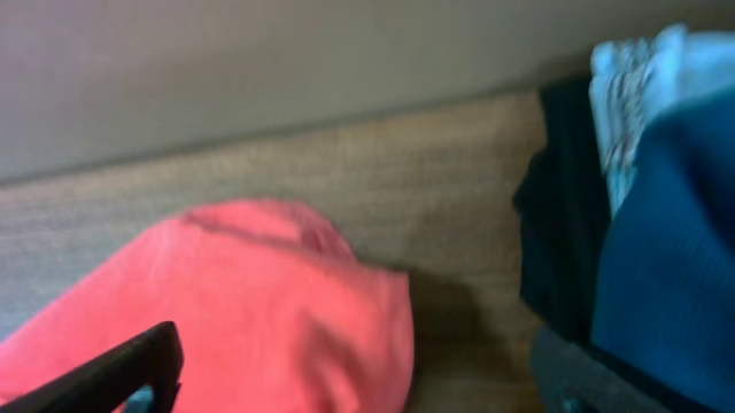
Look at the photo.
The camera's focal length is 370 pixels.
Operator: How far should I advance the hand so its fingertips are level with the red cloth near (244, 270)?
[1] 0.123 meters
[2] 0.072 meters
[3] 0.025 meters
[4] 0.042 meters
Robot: 2
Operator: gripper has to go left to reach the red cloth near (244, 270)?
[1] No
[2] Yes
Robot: 2
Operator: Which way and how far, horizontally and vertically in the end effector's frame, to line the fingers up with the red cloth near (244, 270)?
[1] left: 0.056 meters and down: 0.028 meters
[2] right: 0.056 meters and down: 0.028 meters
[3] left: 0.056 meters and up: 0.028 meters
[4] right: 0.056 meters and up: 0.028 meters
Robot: 1
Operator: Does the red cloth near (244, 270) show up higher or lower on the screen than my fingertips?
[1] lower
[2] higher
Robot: 2
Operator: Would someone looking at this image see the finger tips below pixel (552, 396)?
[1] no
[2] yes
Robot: 1
